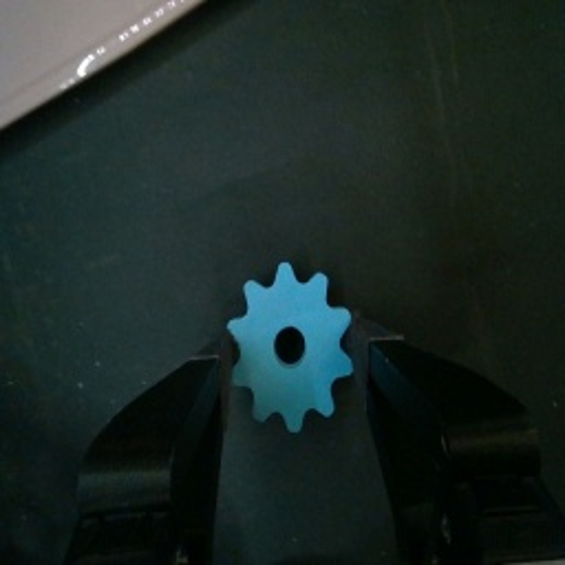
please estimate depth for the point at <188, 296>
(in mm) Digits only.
157
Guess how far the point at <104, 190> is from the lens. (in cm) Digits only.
15.4
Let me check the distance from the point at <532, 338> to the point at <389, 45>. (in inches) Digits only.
4.5
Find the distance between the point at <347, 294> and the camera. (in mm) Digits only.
152
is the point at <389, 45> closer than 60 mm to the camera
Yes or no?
No
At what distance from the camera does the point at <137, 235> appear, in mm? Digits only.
156
